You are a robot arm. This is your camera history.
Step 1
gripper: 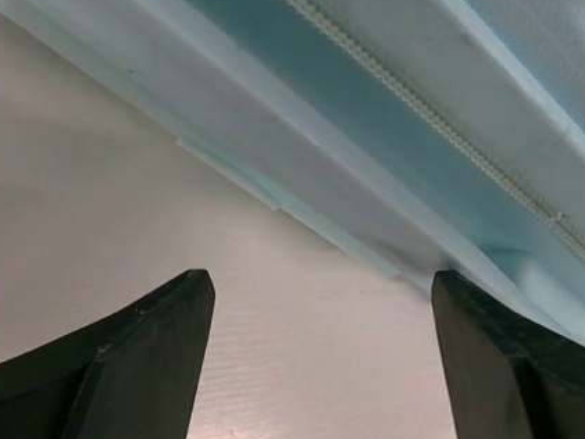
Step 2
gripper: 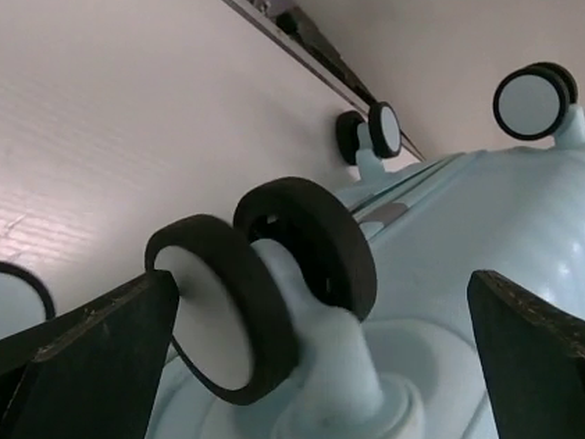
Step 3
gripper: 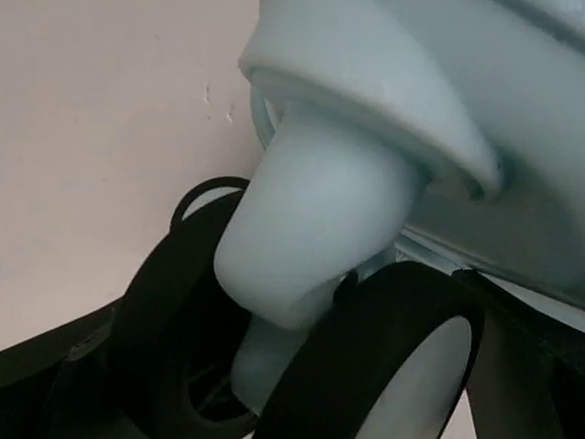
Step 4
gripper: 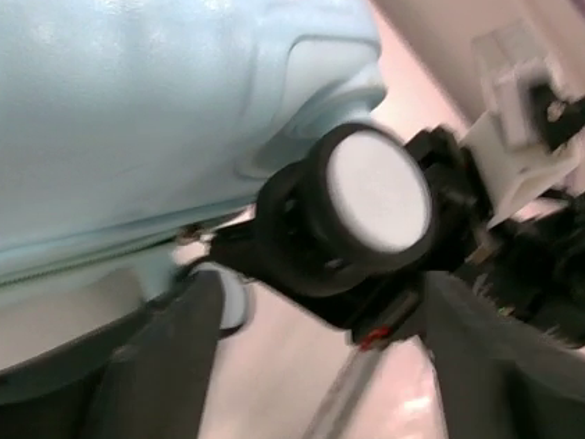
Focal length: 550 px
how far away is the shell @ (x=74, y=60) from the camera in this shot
Depth: 14.4 cm.
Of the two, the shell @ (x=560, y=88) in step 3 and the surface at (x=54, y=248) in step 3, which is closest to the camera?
I'd say the shell @ (x=560, y=88) in step 3.
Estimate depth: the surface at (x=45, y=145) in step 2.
I'd say 31.3 cm.
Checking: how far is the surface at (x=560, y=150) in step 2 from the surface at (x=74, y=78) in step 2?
32.3 cm
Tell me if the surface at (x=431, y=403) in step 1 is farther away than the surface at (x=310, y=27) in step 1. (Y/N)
Y
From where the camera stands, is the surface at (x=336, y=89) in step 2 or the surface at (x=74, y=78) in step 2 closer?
the surface at (x=74, y=78) in step 2
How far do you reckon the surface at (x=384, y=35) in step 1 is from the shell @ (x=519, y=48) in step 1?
About 2.3 cm apart.
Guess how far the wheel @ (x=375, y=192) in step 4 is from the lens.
Roughly 19.1 cm.
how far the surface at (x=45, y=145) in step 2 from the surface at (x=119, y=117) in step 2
About 5.2 cm.
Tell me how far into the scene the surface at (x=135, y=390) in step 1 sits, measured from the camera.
Roughly 10.0 cm from the viewpoint.
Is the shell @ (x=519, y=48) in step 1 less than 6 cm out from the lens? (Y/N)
N
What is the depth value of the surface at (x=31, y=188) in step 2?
Around 30.5 cm.
